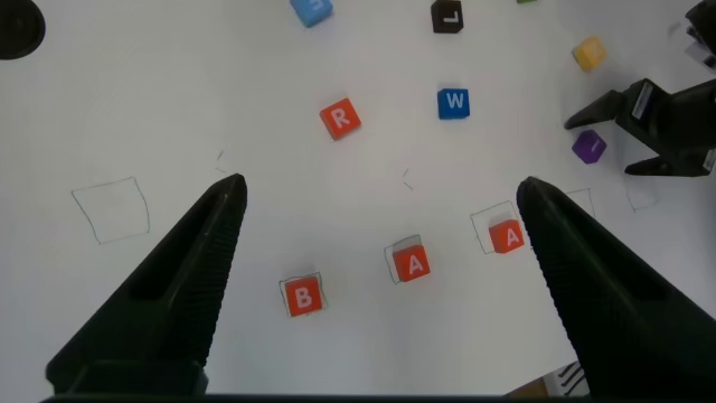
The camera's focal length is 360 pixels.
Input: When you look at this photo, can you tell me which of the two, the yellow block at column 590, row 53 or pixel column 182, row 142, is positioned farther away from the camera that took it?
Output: The yellow block at column 590, row 53 is further.
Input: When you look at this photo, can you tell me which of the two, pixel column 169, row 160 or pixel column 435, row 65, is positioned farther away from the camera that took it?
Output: Pixel column 435, row 65 is further.
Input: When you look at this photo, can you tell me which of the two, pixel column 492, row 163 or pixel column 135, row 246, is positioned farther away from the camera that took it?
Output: Pixel column 492, row 163 is further.
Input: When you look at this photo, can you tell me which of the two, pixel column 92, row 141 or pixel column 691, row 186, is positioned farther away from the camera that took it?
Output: Pixel column 691, row 186 is further.
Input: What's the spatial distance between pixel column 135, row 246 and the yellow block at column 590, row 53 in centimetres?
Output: About 53.9 cm.
